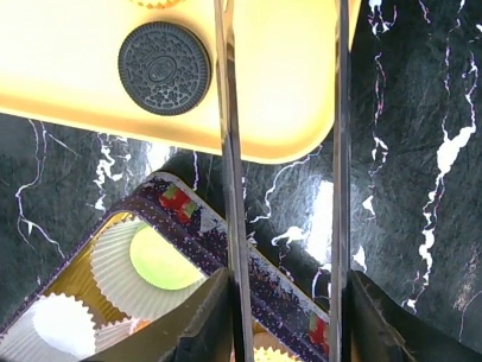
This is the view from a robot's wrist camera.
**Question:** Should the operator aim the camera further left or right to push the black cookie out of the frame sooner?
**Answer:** Right.

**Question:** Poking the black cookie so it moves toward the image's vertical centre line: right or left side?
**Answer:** Left.

